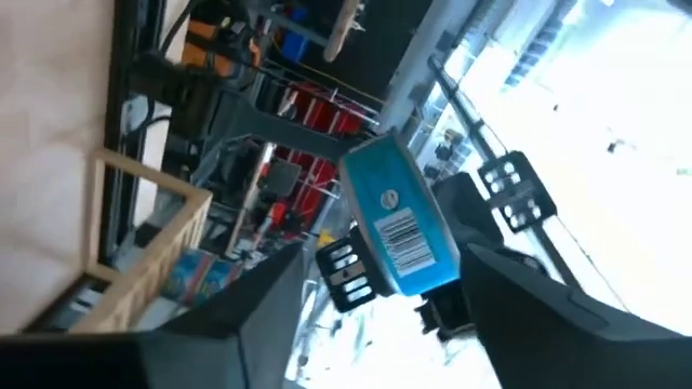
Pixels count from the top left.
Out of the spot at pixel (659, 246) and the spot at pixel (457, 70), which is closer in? When the spot at pixel (659, 246) and the spot at pixel (457, 70) are compared by distance to the camera, the closer is the spot at pixel (659, 246).
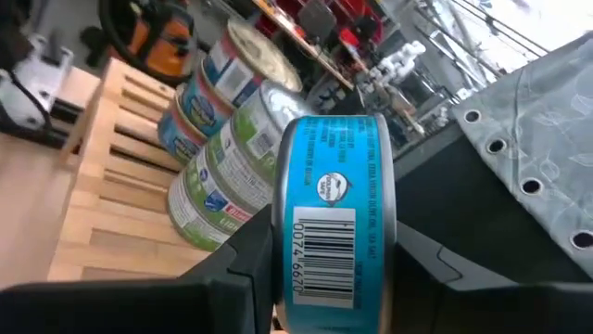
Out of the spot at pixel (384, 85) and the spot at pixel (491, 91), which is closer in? When the spot at pixel (384, 85) and the spot at pixel (491, 91) are compared by distance to the camera, the closer is the spot at pixel (491, 91).
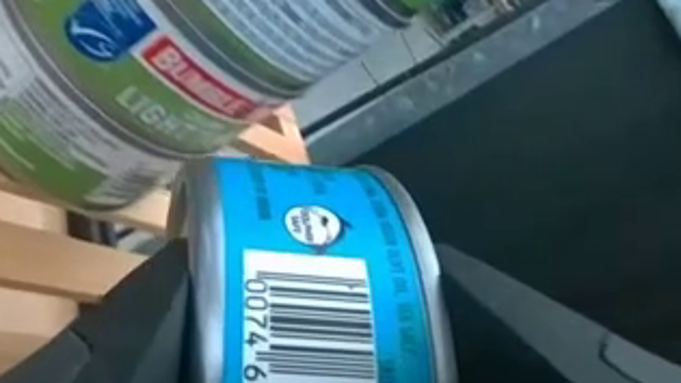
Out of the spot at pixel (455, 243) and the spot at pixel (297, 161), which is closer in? When the spot at pixel (455, 243) and the spot at pixel (297, 161) are compared by distance to the camera, the closer is the spot at pixel (297, 161).
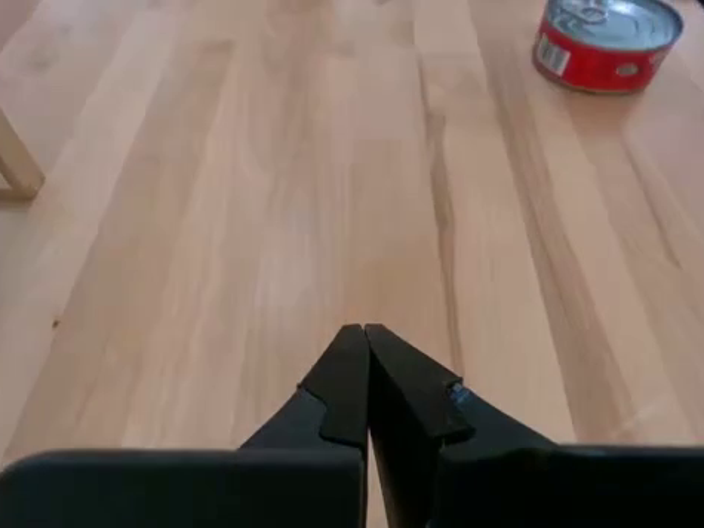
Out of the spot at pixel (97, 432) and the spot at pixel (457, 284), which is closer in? When the spot at pixel (97, 432) and the spot at pixel (457, 284) are compared by distance to the camera, the closer is the spot at pixel (97, 432).
